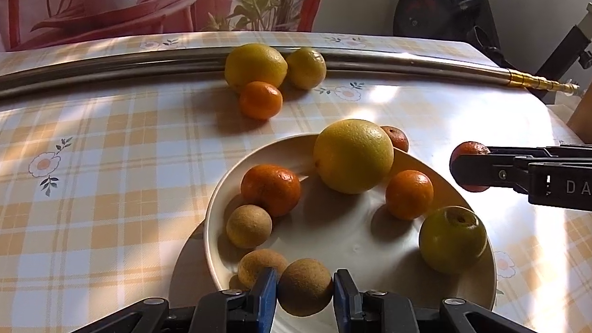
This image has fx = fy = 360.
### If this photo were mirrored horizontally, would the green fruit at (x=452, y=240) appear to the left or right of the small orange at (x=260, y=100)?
Left.

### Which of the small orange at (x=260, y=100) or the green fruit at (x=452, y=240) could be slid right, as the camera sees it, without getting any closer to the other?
The green fruit.

